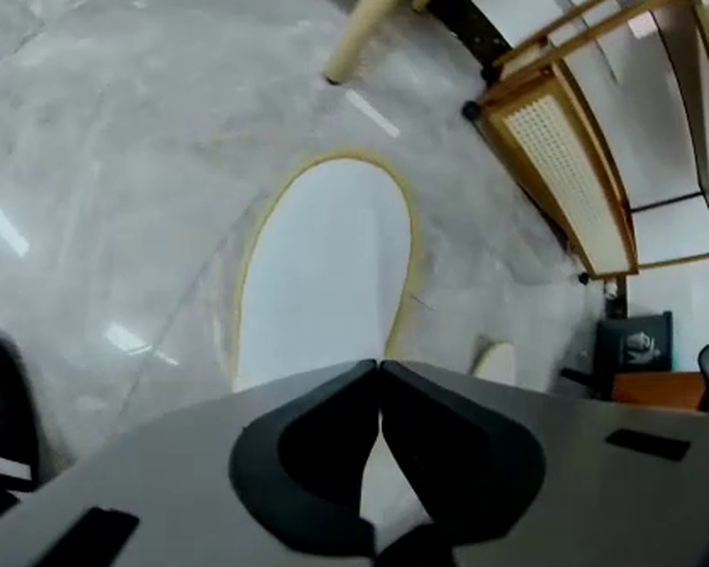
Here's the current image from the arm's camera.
What depth would a depth sensor at the camera report for the rattan-fronted wooden rack located at (x=570, y=167)? A rough figure will do.

~38 cm

What depth would a depth sensor at the camera report for the spot at pixel (x=353, y=97)? A rough figure will do.

~31 cm

What depth would a depth sensor at the camera report for the spot at pixel (x=238, y=184)? A rough figure will do.

~25 cm

What depth would a depth sensor at the camera report for the spot at pixel (x=557, y=146)? A rough figure will do.

~36 cm

